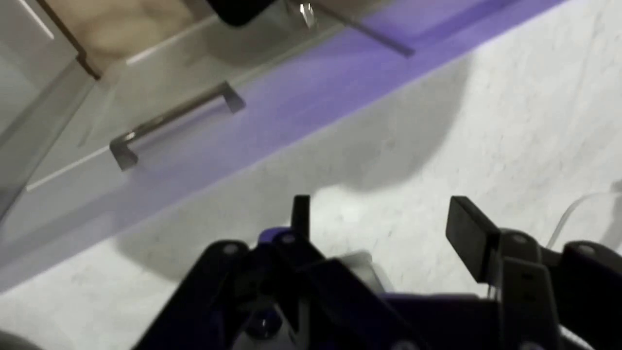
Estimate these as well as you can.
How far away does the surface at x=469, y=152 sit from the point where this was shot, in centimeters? 31.1 cm
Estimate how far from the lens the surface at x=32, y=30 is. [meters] 0.752 m
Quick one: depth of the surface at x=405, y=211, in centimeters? 32.5 cm
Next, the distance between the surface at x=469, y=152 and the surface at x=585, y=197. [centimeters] 19.3 cm
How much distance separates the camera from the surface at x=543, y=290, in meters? 0.089 m
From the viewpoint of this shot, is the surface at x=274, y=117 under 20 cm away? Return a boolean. false
